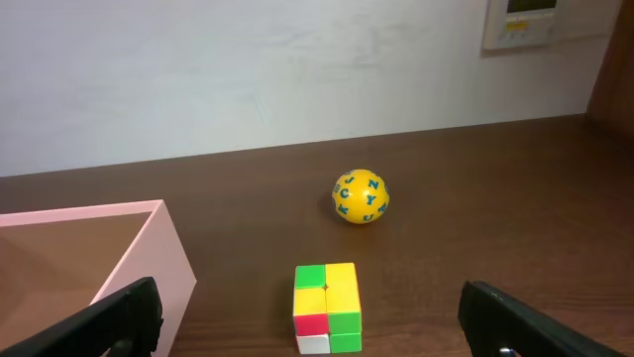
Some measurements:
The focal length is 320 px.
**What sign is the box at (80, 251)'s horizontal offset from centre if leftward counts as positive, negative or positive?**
positive

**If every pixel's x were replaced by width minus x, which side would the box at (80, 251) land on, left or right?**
right

